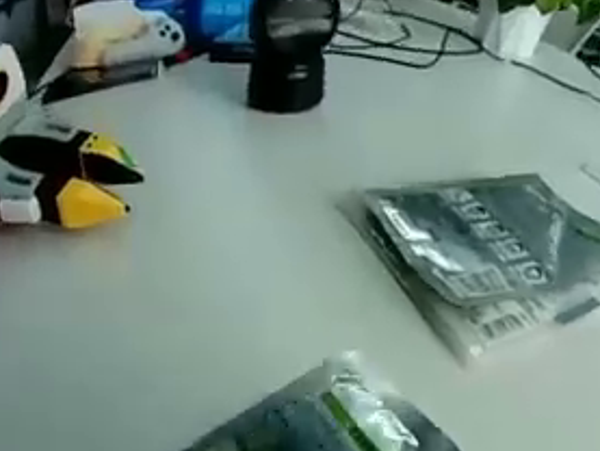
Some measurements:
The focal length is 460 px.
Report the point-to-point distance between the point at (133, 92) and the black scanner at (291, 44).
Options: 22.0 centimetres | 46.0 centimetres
22.0 centimetres
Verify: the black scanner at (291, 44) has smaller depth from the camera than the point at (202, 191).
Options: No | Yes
No
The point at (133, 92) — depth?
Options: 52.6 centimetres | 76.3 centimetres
52.6 centimetres
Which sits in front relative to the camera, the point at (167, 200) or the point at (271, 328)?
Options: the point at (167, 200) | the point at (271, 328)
the point at (271, 328)
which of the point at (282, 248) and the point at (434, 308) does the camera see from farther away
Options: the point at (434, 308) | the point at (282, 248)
the point at (282, 248)
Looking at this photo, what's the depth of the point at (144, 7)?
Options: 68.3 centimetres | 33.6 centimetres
68.3 centimetres
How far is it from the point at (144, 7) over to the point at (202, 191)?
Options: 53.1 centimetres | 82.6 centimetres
53.1 centimetres
